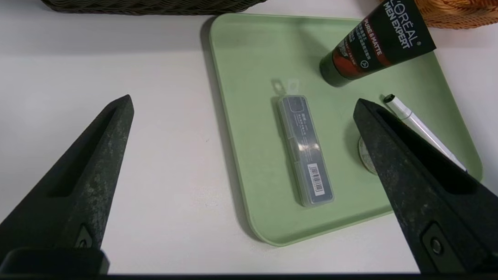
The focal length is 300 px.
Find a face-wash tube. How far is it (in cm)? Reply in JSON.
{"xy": [389, 39], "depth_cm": 31.2}
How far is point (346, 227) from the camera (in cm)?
32.3
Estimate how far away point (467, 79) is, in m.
0.508
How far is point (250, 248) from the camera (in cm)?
29.2
